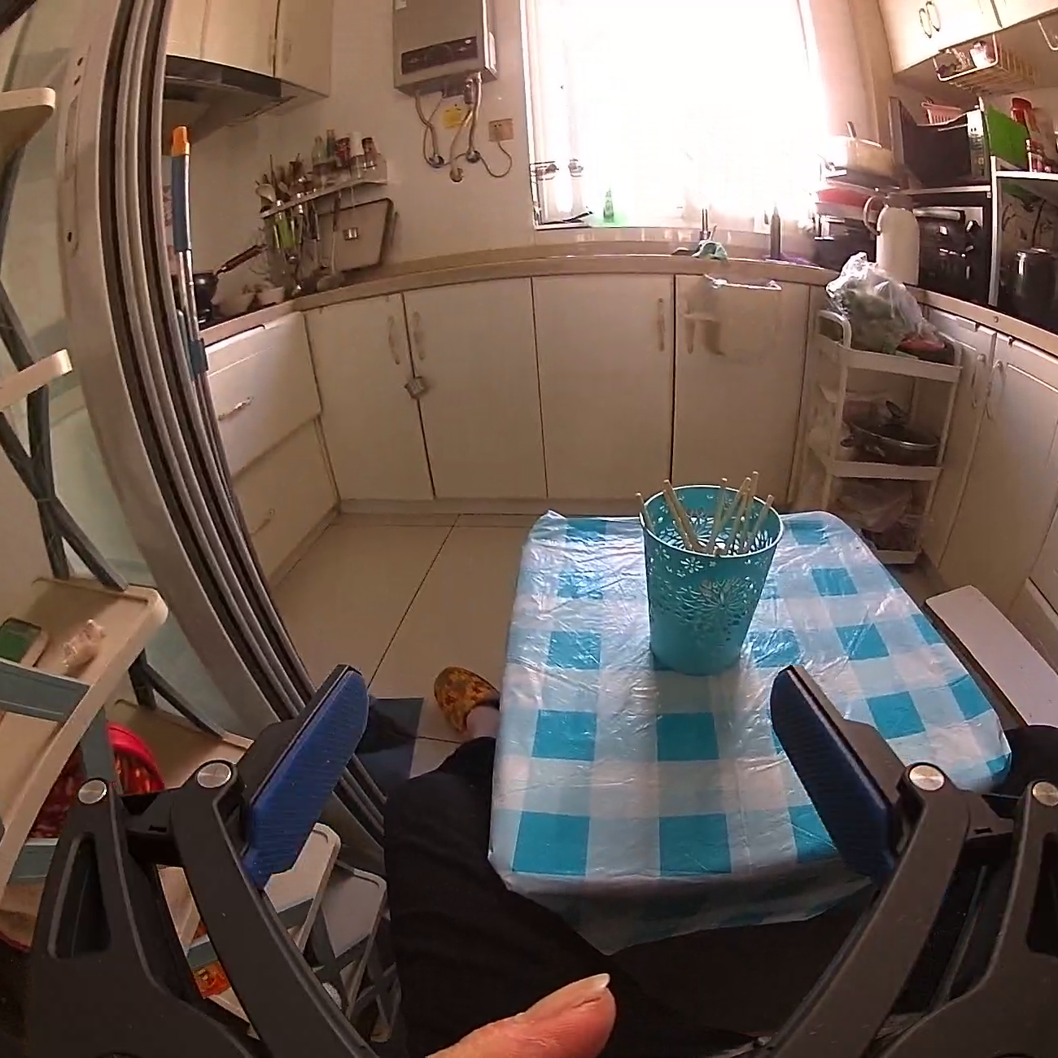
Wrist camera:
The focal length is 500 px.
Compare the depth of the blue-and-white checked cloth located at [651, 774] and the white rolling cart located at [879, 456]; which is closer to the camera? The blue-and-white checked cloth
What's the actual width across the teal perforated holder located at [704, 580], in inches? 4.5 in
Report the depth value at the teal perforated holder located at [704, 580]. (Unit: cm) 41.2 cm
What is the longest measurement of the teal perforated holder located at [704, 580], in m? 0.191 m
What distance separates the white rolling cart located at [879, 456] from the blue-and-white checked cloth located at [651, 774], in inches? 41.3 in
